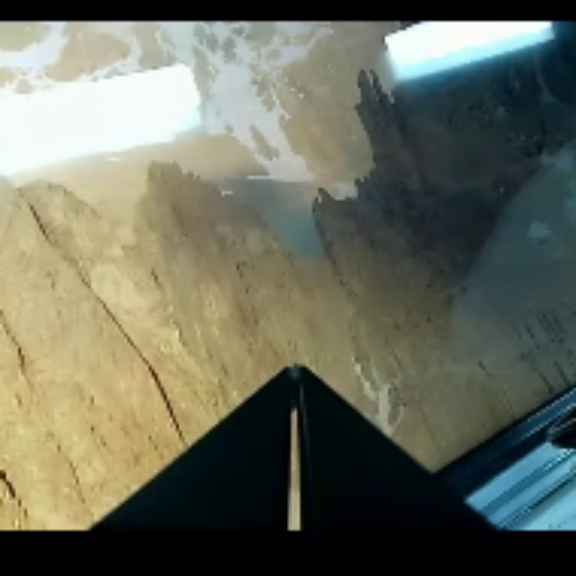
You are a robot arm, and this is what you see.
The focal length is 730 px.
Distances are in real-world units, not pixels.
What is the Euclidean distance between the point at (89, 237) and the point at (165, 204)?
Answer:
Approx. 57mm
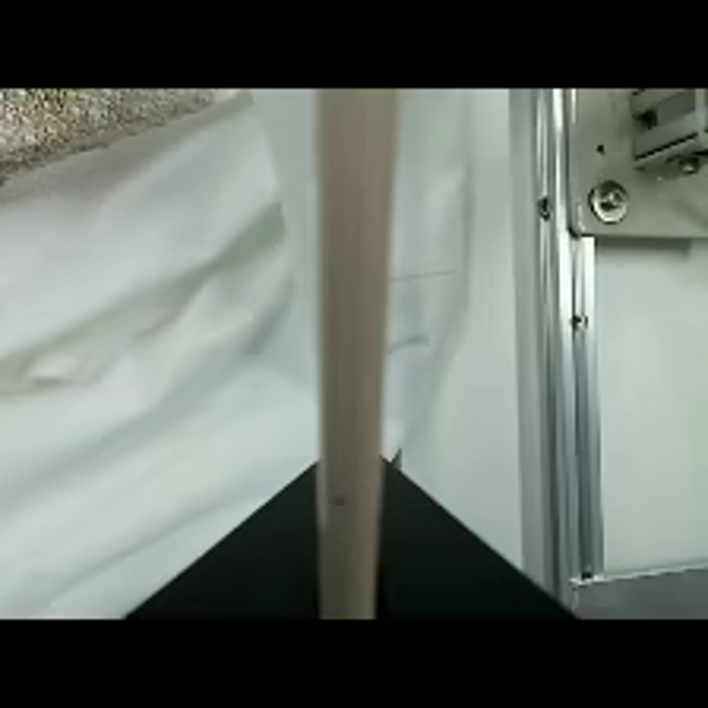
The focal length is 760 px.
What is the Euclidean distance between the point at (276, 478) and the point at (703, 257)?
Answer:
Approx. 251mm
